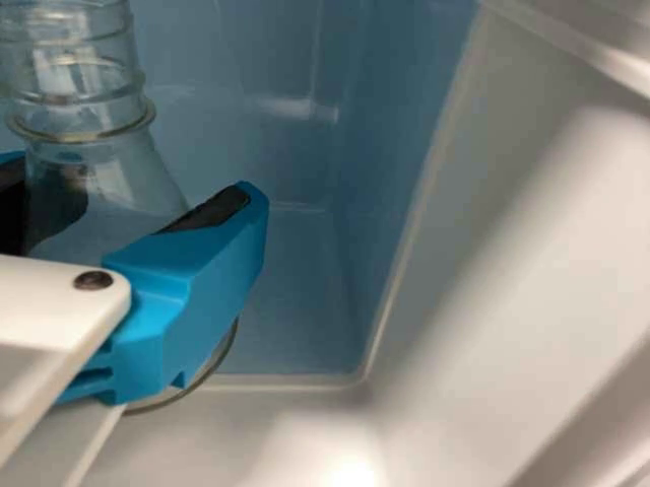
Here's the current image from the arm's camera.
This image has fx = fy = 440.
Estimate the camera's range to pixel <533, 238>. (Unit: centimetres) Digits only.
8.5
Estimate the camera's range to pixel <210, 19>. (Unit: centimetres) Digits only.
21.4
Estimate the camera's range to pixel <321, 216>. (Unit: centimetres) Digits only.
28.0
Estimate the camera's range to pixel <353, 294>. (Unit: centimetres) Digits only.
22.0
Estimate the camera's range to pixel <581, 177>. (Unit: centimetres) Digits only.
7.4
Estimate the camera's range to pixel <466, 379>. (Unit: centimetres) Digits only.
10.9
